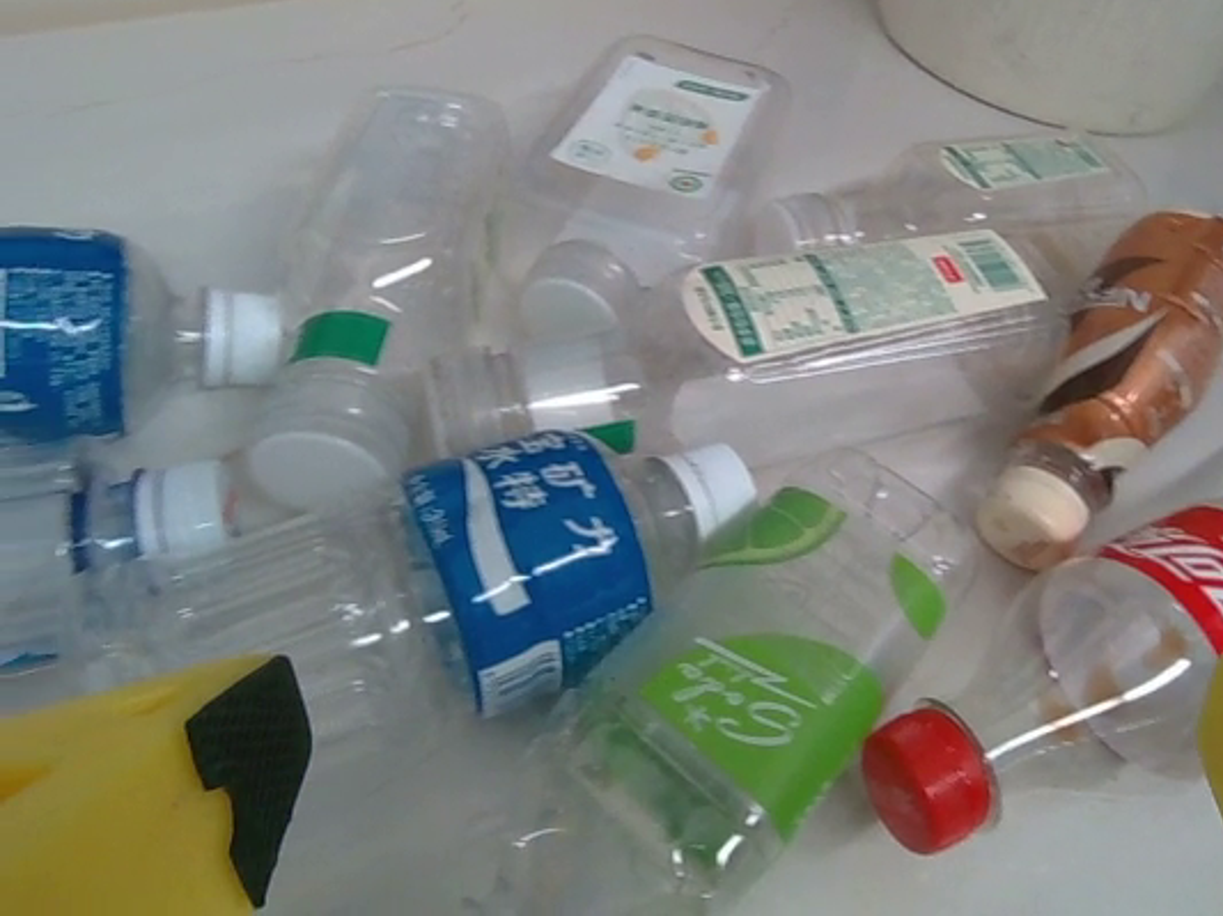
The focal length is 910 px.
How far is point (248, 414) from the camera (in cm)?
29.1
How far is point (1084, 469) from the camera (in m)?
0.29
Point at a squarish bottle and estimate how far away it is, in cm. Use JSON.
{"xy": [691, 761], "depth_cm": 18.5}
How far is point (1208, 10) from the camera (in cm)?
44.5
